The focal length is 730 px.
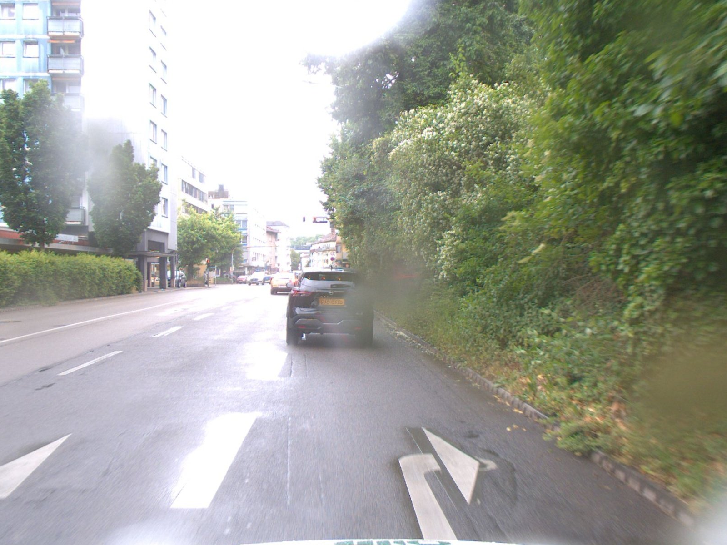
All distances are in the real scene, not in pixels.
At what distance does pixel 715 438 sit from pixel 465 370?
660cm

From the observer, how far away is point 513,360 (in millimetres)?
10337

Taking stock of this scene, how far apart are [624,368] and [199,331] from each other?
13429 mm

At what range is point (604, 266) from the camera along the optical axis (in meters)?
6.86

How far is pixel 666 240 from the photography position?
19.1 ft

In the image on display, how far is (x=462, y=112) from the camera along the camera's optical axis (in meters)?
15.3

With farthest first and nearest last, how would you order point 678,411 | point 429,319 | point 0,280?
point 0,280 > point 429,319 > point 678,411

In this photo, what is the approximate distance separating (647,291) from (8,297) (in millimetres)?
30583

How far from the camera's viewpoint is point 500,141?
14.9m

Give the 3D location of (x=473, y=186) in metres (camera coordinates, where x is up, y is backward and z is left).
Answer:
(1.66, -14.97, -2.24)

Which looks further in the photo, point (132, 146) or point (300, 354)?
point (132, 146)

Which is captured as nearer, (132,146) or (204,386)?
(204,386)

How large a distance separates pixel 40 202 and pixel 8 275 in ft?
27.2

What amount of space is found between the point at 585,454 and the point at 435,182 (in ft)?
33.2

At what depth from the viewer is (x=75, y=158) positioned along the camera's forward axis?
38.3 metres

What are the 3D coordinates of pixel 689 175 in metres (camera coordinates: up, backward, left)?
(0.69, -5.50, -2.43)

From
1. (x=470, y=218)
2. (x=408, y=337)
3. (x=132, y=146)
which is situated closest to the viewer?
(x=470, y=218)

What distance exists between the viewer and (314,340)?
564 inches

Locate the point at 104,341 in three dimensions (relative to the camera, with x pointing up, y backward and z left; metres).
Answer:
(-1.39, -15.51, 5.49)

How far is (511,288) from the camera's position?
449 inches

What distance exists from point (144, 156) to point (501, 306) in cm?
4981

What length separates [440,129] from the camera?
52.6 feet
